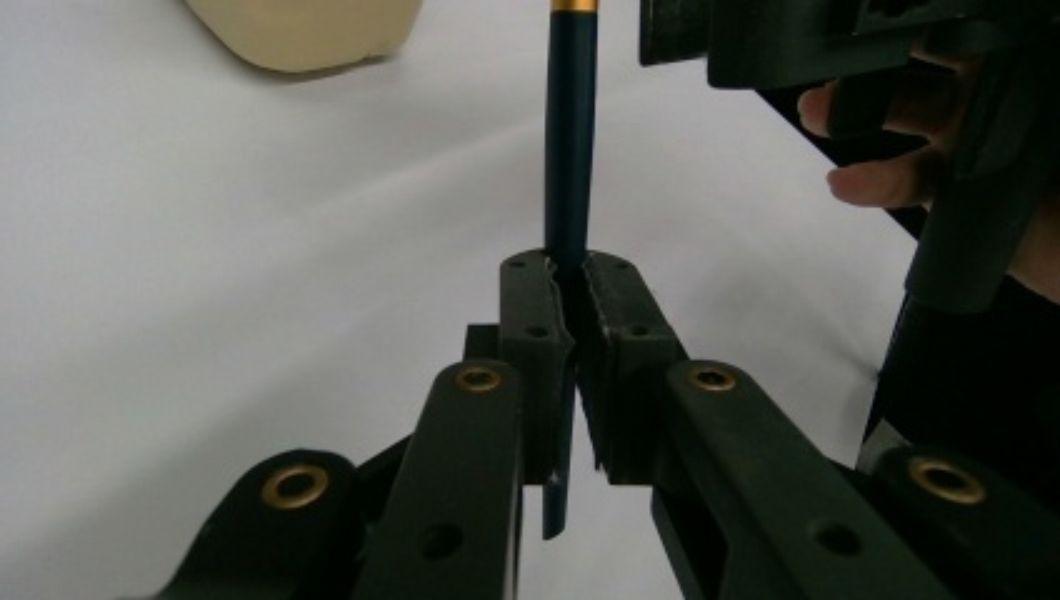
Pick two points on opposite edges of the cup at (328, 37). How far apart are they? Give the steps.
Real size ≈ 7.4 cm
Opposite edges: (216, 37), (406, 37)
Apparent size = 406 - 216 = 190 px
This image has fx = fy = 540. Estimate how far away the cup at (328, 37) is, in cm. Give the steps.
Depth = focal length * real size / apparent size = 540 * 7.4 / 190 = 21.0 cm
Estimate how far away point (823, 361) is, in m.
0.28
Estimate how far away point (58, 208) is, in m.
0.14
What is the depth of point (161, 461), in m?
0.13
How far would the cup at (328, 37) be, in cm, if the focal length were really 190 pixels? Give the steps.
Depth = focal length * real size / apparent size = 190 * 7.4 / 190 = 7.4 cm
